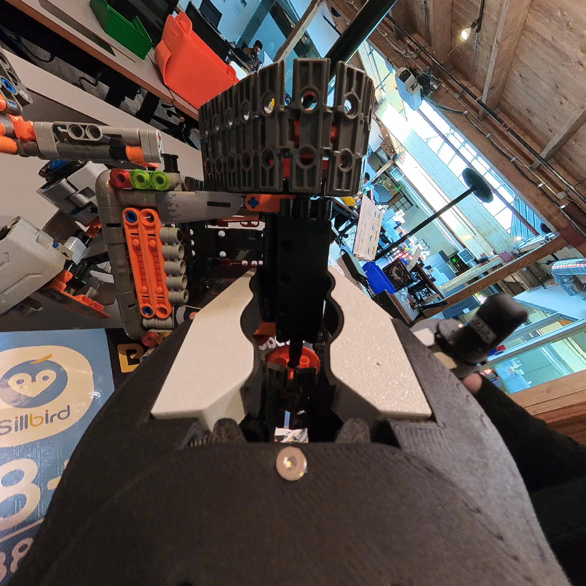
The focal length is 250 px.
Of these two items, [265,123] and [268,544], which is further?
[265,123]

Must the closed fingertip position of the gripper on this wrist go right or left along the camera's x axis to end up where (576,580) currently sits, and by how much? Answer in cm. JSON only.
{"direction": "right", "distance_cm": 22.4}

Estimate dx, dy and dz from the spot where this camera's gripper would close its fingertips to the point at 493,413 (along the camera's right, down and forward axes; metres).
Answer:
(0.341, 0.221, 0.267)

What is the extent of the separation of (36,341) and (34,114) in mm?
307

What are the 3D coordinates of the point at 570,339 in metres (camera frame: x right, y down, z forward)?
(4.475, 0.746, 3.968)

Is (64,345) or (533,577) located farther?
(64,345)

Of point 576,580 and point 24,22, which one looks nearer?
point 576,580

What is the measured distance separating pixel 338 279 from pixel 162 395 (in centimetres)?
8.3

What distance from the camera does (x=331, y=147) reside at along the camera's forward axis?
0.09 m

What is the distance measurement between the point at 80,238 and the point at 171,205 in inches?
2.65

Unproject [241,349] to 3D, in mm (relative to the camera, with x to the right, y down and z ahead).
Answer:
(-17, 18, 80)

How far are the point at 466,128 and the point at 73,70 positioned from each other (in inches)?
229.37

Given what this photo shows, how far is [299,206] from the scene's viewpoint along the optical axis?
0.10 m

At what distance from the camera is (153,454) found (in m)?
0.05

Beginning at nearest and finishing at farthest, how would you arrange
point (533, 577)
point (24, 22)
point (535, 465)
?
point (533, 577) < point (535, 465) < point (24, 22)

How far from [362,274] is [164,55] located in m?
1.64

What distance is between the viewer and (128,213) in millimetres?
113

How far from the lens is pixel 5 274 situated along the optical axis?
0.11m

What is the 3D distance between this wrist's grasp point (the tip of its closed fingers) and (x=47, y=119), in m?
0.36

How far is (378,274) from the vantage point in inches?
70.42

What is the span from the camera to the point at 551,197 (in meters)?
3.98

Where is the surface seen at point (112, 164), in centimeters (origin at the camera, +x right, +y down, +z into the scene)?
(-8.6, -6.1, 11.7)

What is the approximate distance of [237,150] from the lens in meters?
0.10

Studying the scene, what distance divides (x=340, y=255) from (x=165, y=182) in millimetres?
812

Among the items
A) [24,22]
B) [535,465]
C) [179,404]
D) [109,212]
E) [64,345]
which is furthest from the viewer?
[24,22]

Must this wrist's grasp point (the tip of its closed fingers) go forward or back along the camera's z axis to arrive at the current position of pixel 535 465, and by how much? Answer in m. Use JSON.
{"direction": "forward", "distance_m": 0.250}

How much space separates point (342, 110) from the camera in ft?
0.28
